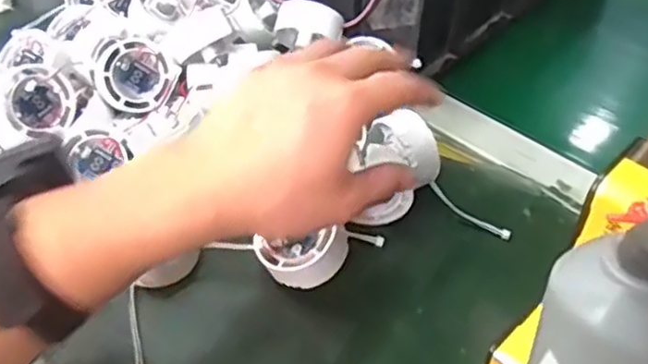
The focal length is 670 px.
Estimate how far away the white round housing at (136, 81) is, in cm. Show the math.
Opposite edges: (92, 73), (180, 73)
Physical size ≈ 6.6 cm
Apparent size = 180 - 92 = 88 px
Distance = focal length × physical size / apparent size = 670 × 6.6 / 88 = 50.2 cm
